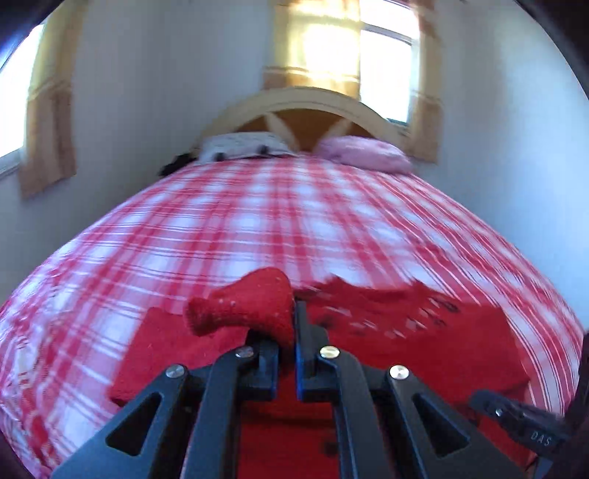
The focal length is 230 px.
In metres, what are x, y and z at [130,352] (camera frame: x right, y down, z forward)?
(-0.164, 0.105, 0.177)

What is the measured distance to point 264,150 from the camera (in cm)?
121.5

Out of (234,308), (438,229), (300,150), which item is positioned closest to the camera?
(234,308)

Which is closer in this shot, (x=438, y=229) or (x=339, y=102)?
(x=438, y=229)

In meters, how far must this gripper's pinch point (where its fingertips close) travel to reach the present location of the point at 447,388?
0.190

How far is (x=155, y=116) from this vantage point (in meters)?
1.463

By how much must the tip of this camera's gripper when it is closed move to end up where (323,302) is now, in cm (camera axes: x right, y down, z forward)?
(4.5, 2.7, 14.0)

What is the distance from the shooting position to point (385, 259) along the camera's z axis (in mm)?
368

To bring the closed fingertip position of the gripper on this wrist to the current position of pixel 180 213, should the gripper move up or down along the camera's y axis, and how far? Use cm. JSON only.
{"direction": "up", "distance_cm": 12.8}

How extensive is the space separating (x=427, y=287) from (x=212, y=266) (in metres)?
0.331

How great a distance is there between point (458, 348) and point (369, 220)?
0.375 meters

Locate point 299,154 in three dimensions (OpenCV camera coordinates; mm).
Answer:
(81, -639, 1384)

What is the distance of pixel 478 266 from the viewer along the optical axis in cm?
36.0

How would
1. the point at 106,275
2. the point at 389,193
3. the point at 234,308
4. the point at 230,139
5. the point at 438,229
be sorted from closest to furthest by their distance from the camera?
the point at 234,308
the point at 106,275
the point at 438,229
the point at 389,193
the point at 230,139

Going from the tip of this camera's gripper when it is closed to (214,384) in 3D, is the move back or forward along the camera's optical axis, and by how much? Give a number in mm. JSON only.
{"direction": "back", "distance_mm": 71}

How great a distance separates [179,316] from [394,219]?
0.525 m

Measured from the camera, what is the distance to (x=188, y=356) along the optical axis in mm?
180

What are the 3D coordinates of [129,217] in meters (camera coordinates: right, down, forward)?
(-0.400, -0.088, 0.464)

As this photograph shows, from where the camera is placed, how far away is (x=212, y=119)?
1488mm

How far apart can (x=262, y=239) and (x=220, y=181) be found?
0.464 metres

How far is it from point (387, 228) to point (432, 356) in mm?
342

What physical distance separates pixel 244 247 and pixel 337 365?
0.322 meters

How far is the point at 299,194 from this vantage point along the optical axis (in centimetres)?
64.0

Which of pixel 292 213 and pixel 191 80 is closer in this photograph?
pixel 292 213

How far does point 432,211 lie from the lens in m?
0.638

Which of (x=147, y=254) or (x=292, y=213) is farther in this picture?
(x=292, y=213)

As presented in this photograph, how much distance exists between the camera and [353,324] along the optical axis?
23.8 cm
